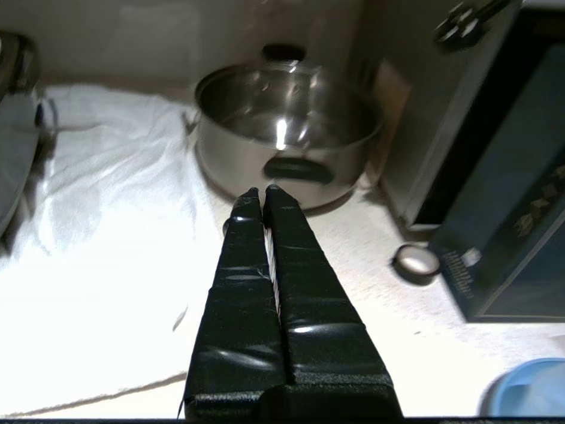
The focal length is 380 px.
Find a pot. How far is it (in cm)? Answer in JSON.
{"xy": [289, 126], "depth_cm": 61.7}
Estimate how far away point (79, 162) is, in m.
0.550
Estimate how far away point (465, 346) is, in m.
0.401
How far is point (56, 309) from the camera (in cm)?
38.0
